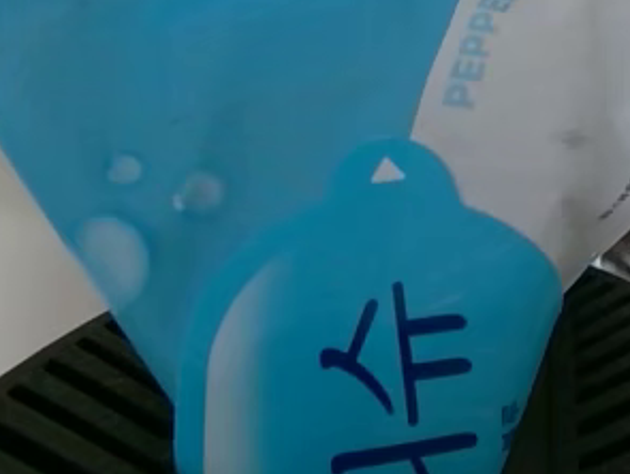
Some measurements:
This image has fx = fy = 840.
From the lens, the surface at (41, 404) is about 3.8 inches away.
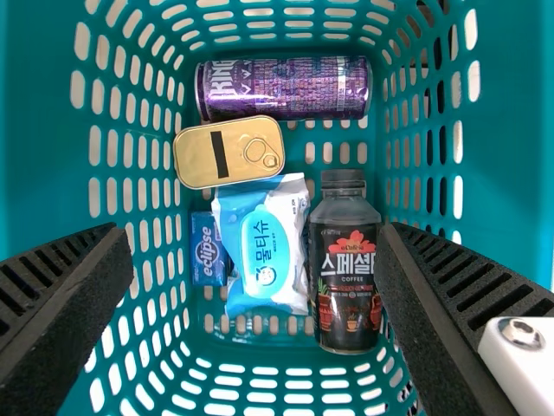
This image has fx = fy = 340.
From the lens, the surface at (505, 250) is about 6.5 inches away.
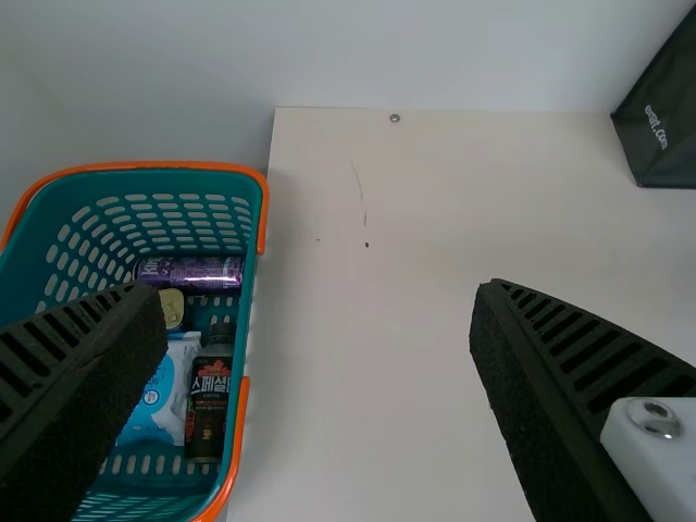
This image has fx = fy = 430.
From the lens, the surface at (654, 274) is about 19.3 inches away.
